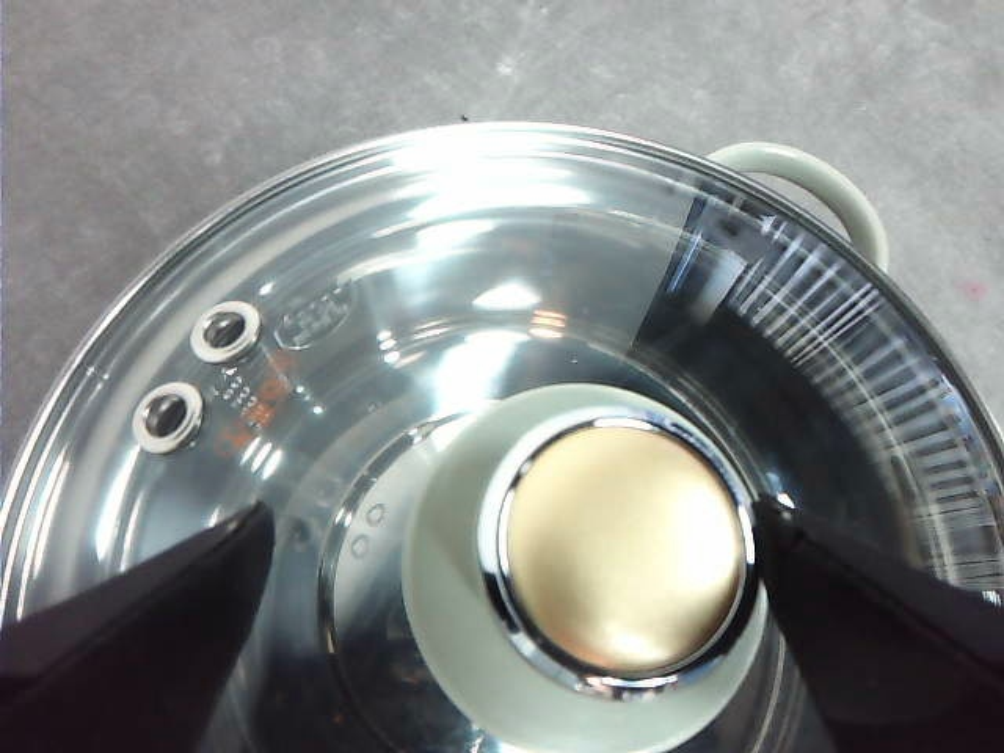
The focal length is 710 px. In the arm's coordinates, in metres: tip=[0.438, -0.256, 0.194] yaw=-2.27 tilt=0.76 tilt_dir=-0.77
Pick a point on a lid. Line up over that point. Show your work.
Lid: at (301, 361)
Going straight down, the gripper lands at: (513, 521)
Error right in the picture ≈ -0.056 m
Error up in the picture ≈ 0.056 m
Picture right, in the arm's axes = (cos(yaw), sin(yaw)) = (cos(-2.27), sin(-2.27)) = (-0.644, -0.765)
Picture up, in the arm's axes = (-sin(yaw), cos(yaw)) = (0.765, -0.644)
Move = error right · picture right + error up · picture up = -0.056 · (-0.644, -0.765) + 0.056 · (0.765, -0.644) = (0.079, 0.007) m
Target = tip + move = (0.438, -0.256) + (0.079, 0.007) = (0.517, -0.249) m
Length of the move = √(0.079² + 0.007²) = 0.079 m
Lined up before the move (within 0.02 m)? 0.079 ≥ 0.02, so no
